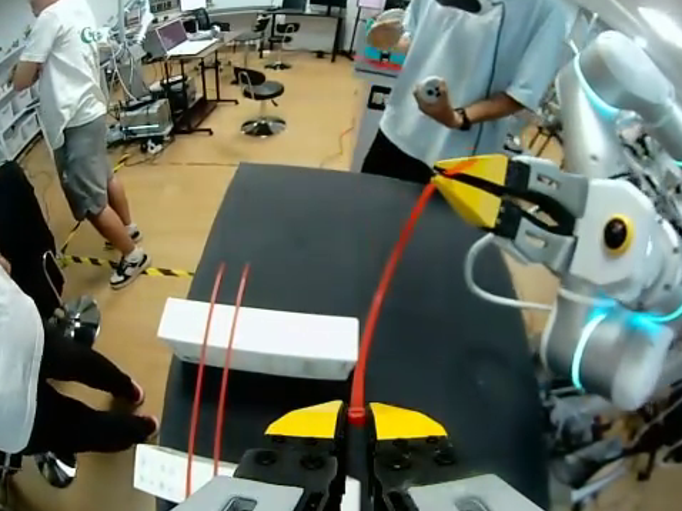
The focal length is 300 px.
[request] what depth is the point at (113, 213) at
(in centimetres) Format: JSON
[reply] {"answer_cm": 112.6}
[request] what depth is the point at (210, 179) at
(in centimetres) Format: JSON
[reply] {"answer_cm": 185.8}
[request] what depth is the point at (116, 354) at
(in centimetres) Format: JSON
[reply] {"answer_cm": 109.3}
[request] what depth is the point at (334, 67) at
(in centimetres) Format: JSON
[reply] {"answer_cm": 346.7}
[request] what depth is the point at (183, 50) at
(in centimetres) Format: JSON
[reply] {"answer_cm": 156.2}
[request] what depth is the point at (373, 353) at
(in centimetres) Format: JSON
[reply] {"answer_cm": 49.5}
